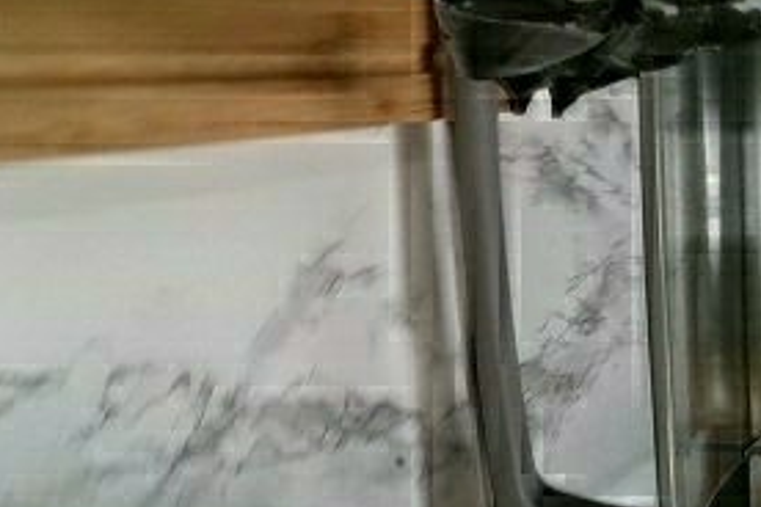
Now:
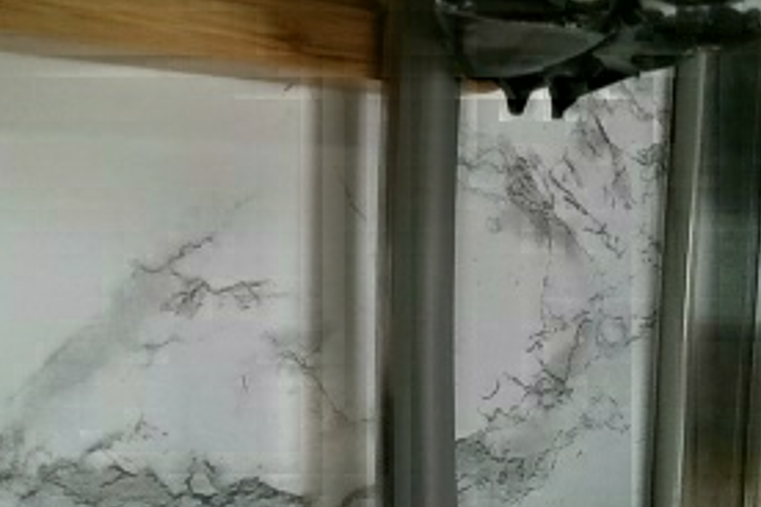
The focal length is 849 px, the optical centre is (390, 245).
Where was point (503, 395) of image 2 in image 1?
[551, 328]
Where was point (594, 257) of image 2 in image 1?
[613, 212]
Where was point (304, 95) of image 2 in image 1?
[391, 138]
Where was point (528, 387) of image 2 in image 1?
[570, 319]
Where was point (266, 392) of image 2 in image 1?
[387, 343]
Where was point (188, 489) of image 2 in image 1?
[346, 412]
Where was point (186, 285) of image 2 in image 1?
[329, 276]
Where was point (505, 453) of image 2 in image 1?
[558, 370]
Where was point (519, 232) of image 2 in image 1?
[551, 203]
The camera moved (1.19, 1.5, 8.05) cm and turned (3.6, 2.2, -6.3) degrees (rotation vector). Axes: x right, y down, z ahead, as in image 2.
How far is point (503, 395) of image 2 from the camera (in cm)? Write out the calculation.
In image 1: (551, 328)
Lens distortion: small
With the camera's turn undone = (551, 328) rotated by (-3.6, -2.2, 6.3) degrees = (506, 397)
Disparity in x = 506 - 503 = 3 px, too small to triangulate
Estimated depth: about 26.0 cm
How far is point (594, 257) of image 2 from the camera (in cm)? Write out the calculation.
In image 1: (613, 212)
Lens distortion: small
With the camera's turn undone = (613, 212) rotated by (-3.6, -2.2, 6.3) degrees = (578, 288)
Disparity in y = 288 - 257 = 31 px
Pixels from centre = 288 - 245 = 43 px
Depth = (focal length * move down - pixels from centre * move ahead) / disparity = (849 * 1.5 - 43 * 8.05) / 31 = (1273.5 - 346.15) / 31 = 927.35 / 31 = 29.9 cm
